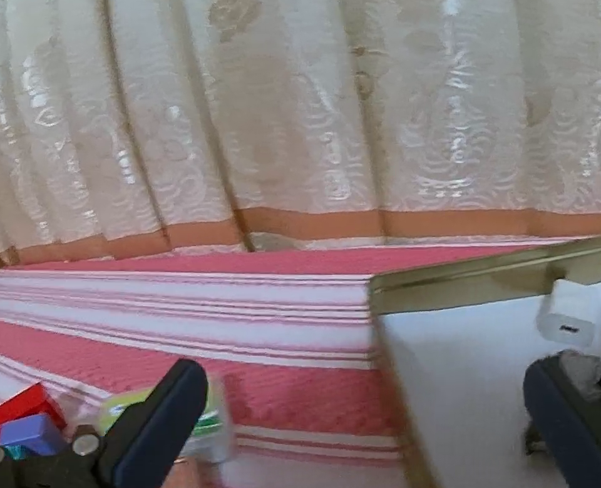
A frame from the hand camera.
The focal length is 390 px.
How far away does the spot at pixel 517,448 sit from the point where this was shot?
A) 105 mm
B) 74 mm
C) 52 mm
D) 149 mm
D

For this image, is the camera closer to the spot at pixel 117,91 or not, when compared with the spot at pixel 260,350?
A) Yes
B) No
B

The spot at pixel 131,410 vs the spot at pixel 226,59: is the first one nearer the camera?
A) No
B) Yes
B

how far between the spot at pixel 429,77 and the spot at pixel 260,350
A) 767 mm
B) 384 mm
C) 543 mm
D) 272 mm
D

